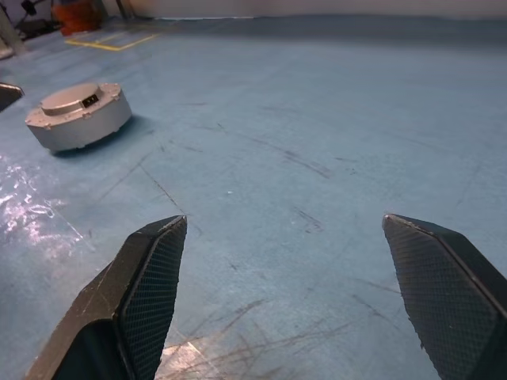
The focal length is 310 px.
Question: Can the hand, opened 21 centimeters, get around the housing? Write 1 for yes and 0 for no.
Answer: 1

Question: what depth is the housing at
Answer: About 28.0 centimeters.

